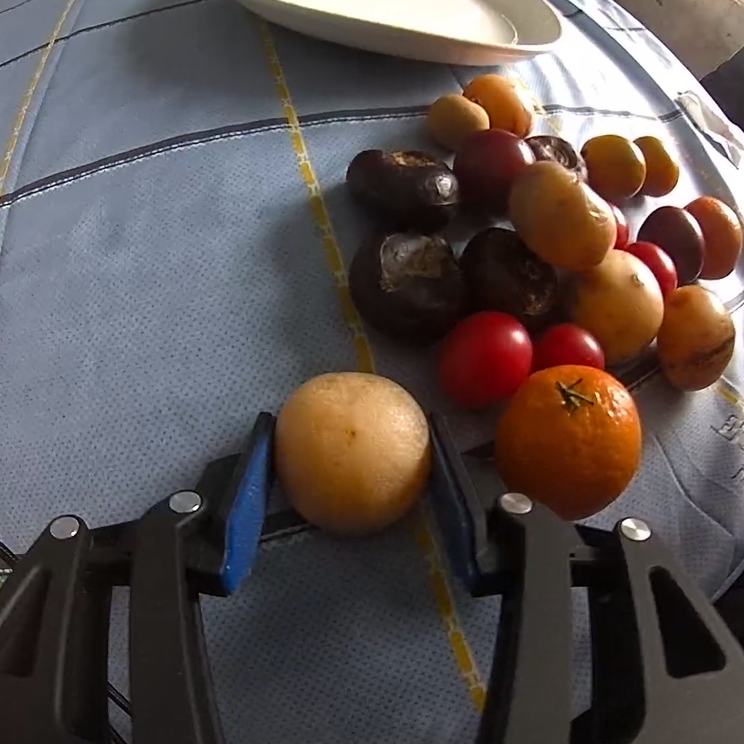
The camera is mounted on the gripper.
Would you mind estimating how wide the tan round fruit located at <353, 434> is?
3.9 cm

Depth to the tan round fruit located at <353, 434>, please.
9.6 cm

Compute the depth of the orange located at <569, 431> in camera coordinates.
9.0 cm

